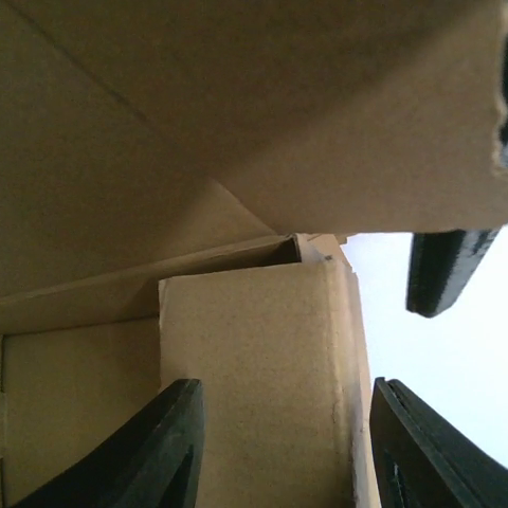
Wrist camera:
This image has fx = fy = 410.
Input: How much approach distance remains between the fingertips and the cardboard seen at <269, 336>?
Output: That'd be 0.5 cm.
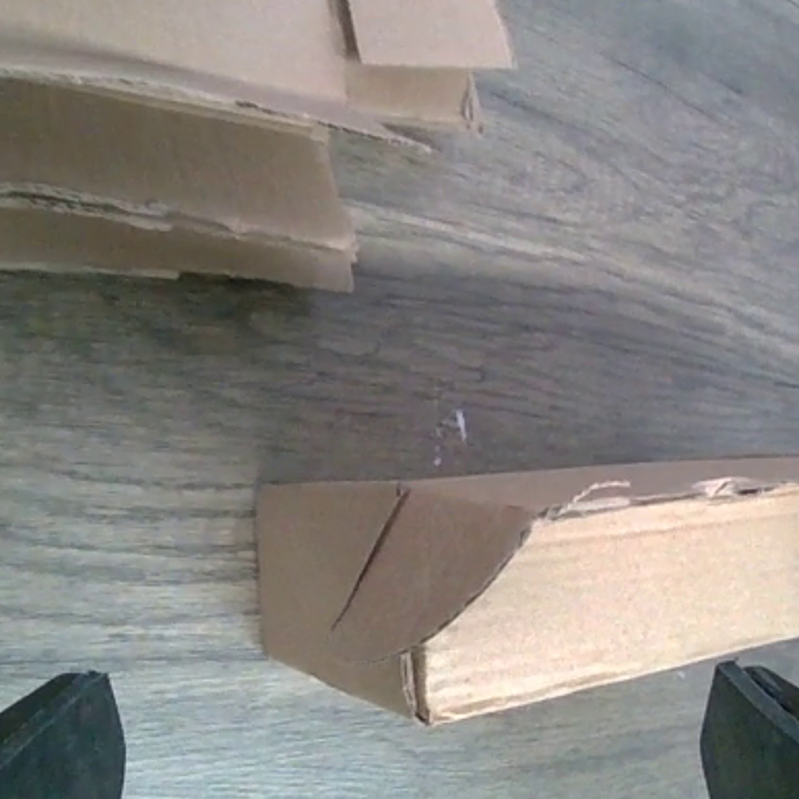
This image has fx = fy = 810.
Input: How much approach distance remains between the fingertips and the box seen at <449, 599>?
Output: That'd be 4.7 cm.
